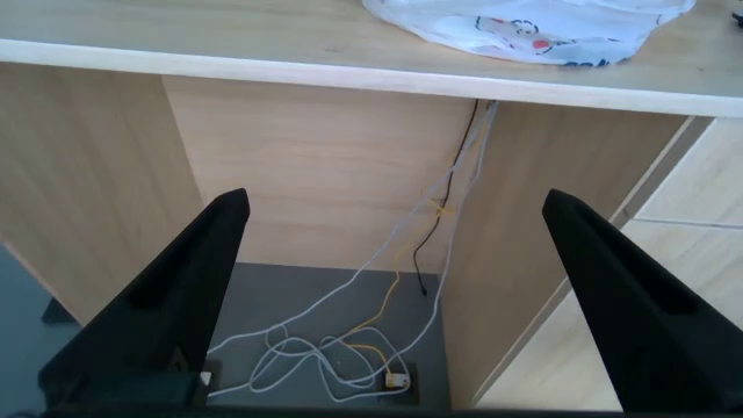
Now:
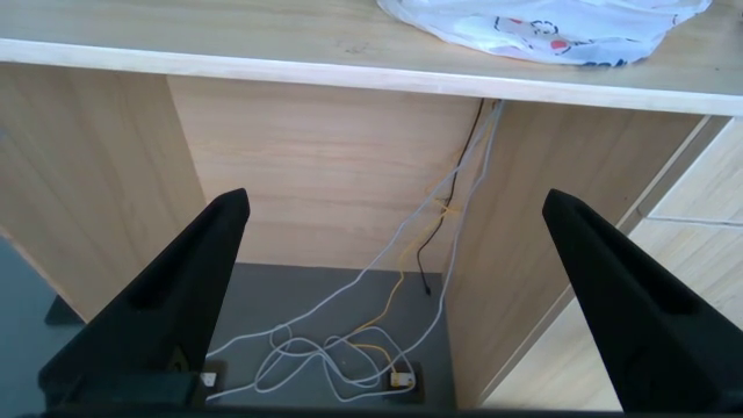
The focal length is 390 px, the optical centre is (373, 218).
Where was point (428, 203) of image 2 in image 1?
[424, 204]
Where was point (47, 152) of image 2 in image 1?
[38, 152]
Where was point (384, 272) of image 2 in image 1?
[380, 272]
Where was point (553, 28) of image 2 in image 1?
[533, 27]
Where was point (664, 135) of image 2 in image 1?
[649, 136]
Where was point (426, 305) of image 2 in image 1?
[422, 306]
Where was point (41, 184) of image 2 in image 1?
[32, 183]
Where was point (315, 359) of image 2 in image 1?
[310, 359]
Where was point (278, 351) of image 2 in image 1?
[273, 350]
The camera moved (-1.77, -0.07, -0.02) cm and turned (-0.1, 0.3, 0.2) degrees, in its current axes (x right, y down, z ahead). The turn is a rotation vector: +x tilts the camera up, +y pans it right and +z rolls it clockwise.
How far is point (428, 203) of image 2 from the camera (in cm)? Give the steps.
Match in image 1: (424, 204)
Lens distortion: small
Without the rotation = (424, 204) rotated by (0.1, -0.3, -0.2) degrees = (422, 203)
Shift in x = 422 - 428 = -6 px, too small to triangulate
Estimated depth ≈ 110.2 cm
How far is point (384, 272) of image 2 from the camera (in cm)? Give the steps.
Match in image 1: (380, 272)
Lens distortion: small
Without the rotation = (380, 272) rotated by (0.1, -0.3, -0.2) degrees = (378, 271)
Shift in x = 378 - 384 = -6 px, too small to triangulate
Estimated depth ≈ 133.7 cm
